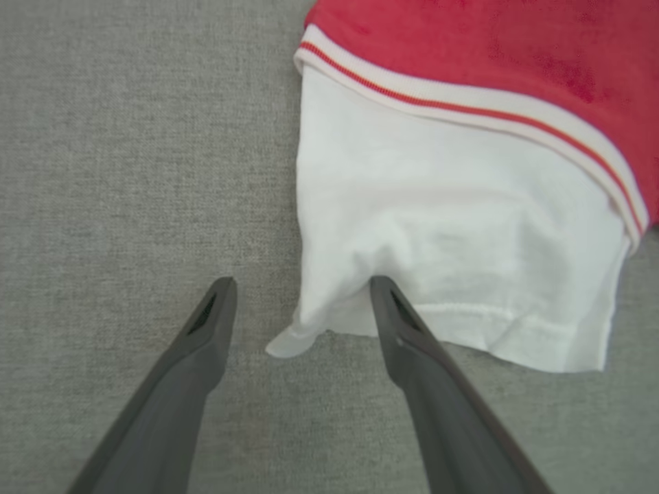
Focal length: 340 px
Need the farther of the spot at pixel x=277, y=65 and the spot at pixel x=334, y=220 from the camera.

the spot at pixel x=277, y=65

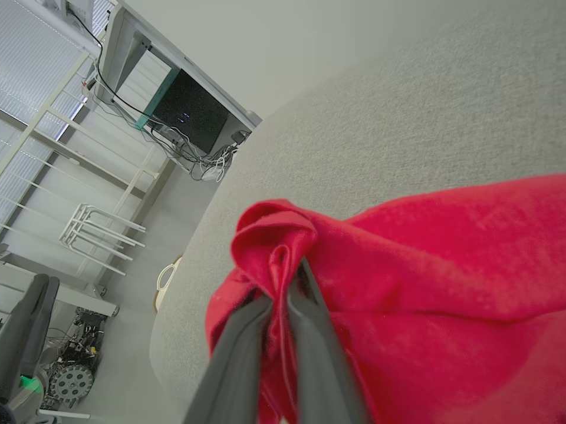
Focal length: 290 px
Need the farther of the spot at pixel x=562, y=155 and the spot at pixel x=187, y=325 from the camera.

the spot at pixel x=187, y=325

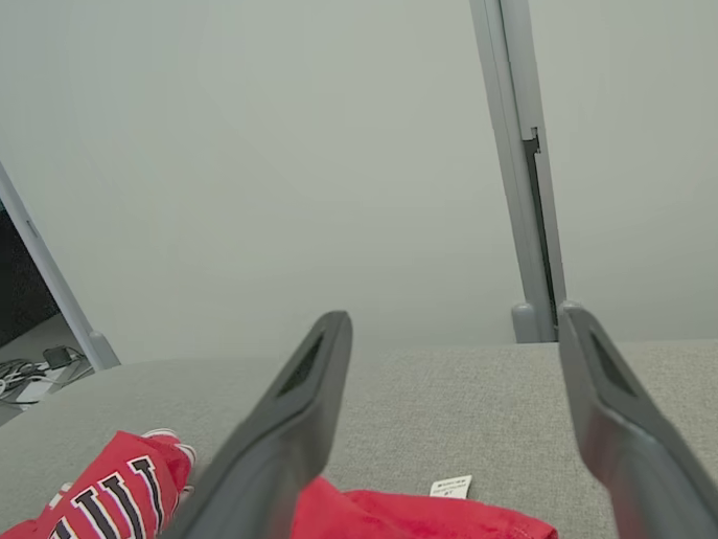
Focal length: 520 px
Need the farther of the spot at pixel x=533, y=40 and the spot at pixel x=407, y=252 from the camera.

the spot at pixel x=407, y=252

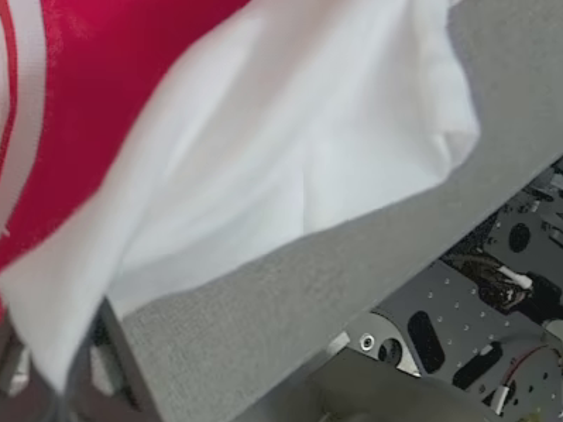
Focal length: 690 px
Need the farther of the spot at pixel x=136, y=57 and the spot at pixel x=442, y=364 from the camera.

the spot at pixel x=442, y=364

